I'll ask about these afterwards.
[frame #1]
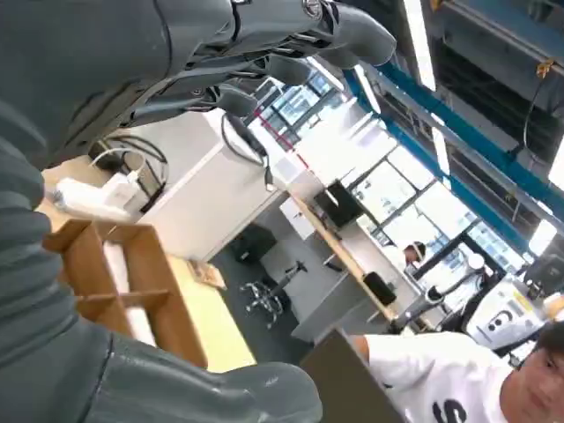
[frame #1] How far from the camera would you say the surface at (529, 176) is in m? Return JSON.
{"estimate_m": 3.79}
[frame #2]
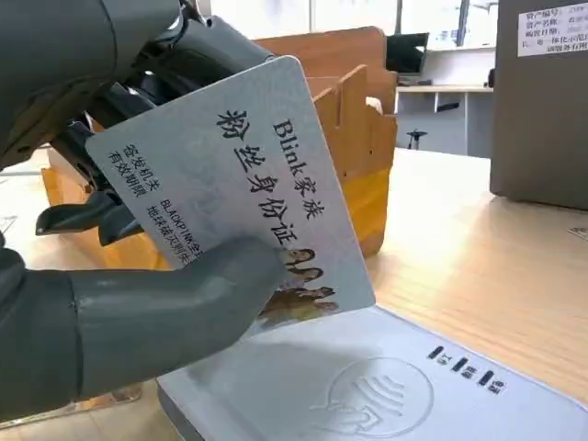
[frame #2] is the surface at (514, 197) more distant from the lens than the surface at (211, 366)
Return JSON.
{"estimate": true}
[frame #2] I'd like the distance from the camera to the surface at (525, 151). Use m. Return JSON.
{"estimate_m": 0.34}
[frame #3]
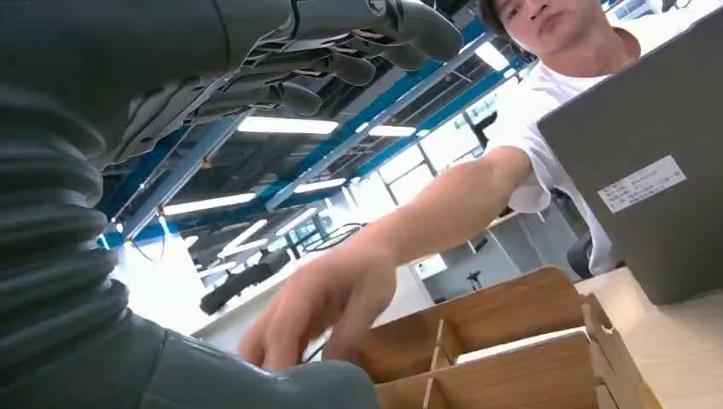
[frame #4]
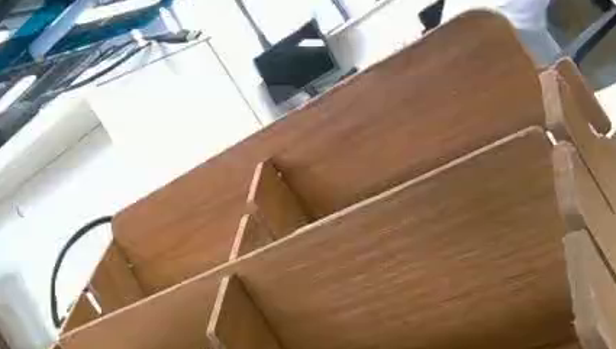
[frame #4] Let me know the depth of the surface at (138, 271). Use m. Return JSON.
{"estimate_m": 0.29}
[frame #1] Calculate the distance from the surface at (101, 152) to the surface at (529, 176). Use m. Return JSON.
{"estimate_m": 4.23}
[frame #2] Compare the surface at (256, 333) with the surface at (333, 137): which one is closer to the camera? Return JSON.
{"estimate": "surface at (256, 333)"}
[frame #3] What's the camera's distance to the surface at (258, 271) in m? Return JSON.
{"estimate_m": 0.73}
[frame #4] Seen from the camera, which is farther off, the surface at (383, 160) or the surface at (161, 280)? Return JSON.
{"estimate": "surface at (161, 280)"}
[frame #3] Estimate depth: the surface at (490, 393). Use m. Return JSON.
{"estimate_m": 0.24}
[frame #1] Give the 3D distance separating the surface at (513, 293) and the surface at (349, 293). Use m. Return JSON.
{"estimate_m": 1.14}
